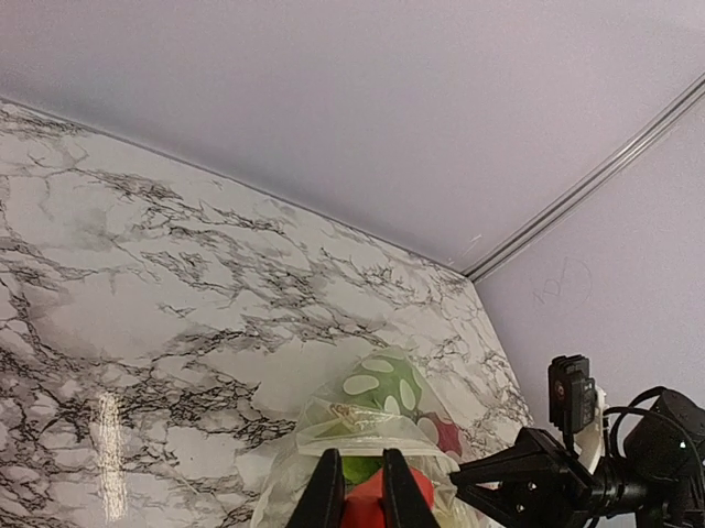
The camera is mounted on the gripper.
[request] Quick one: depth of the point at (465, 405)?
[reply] 524 mm
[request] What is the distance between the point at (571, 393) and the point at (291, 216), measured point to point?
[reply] 411 mm
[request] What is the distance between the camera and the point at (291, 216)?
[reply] 510 mm
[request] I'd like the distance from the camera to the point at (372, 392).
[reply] 320 mm
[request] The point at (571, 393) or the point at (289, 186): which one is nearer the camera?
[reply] The point at (571, 393)
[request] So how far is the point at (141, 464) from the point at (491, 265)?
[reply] 813 mm
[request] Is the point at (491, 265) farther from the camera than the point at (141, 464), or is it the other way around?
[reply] The point at (491, 265)
